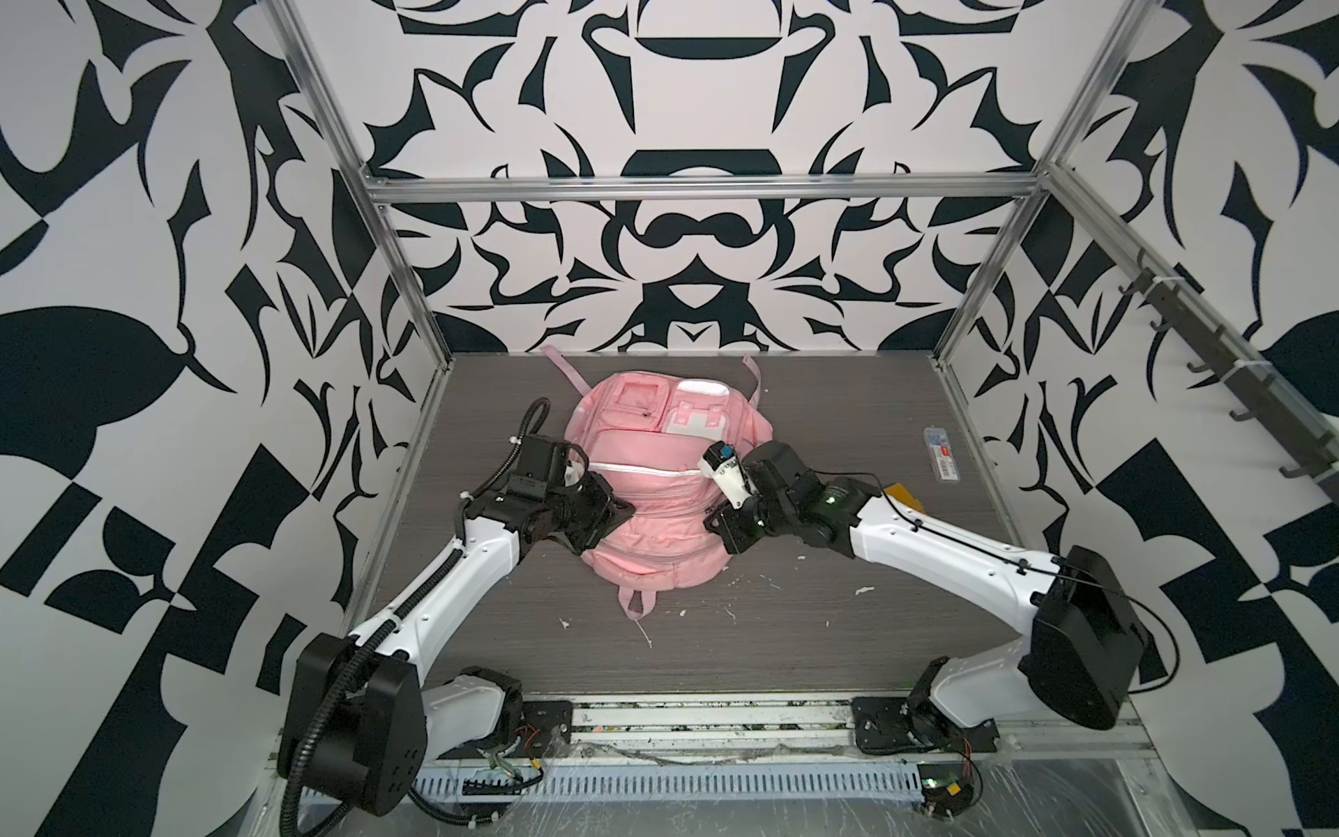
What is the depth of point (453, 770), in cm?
72.3
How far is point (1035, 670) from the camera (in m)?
0.456
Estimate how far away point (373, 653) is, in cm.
43.0
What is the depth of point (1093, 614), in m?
0.476
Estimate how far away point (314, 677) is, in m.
0.413
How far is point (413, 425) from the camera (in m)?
1.178
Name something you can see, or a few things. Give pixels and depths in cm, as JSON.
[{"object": "white perforated cable duct", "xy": [686, 780], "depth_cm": 72.0}]
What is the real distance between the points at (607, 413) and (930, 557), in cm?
63.7
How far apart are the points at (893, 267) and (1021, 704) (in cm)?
84.7
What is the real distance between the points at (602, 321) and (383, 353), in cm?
45.5
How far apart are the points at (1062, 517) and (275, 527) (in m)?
1.255
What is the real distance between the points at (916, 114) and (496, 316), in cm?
90.8
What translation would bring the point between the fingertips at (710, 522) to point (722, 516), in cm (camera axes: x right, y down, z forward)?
0.8, -3.1, -10.8
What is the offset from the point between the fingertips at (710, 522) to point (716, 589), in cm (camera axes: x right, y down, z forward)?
1.5, 12.8, 6.5
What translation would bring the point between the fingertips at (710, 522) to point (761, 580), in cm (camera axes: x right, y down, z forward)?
9.4, 11.6, 7.6
